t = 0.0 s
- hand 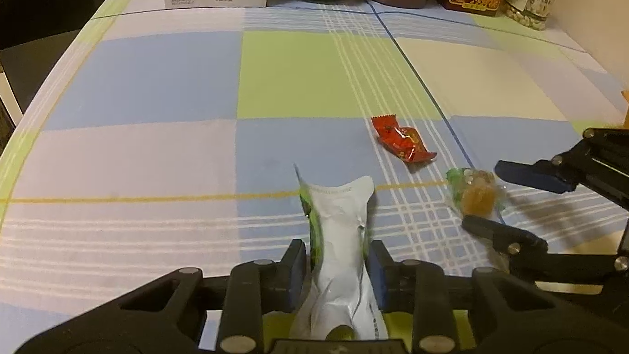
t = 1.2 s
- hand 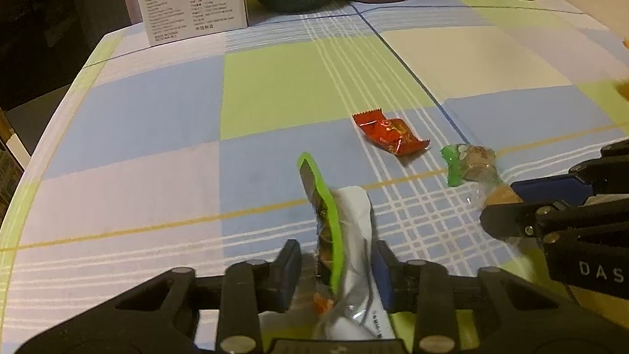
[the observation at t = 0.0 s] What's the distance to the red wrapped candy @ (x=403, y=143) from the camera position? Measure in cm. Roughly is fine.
Roughly 24 cm from the viewpoint.

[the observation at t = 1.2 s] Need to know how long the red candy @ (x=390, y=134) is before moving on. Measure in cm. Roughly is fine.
Roughly 6 cm at its longest.

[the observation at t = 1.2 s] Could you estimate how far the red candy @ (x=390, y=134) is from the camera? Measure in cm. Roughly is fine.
Roughly 23 cm from the viewpoint.

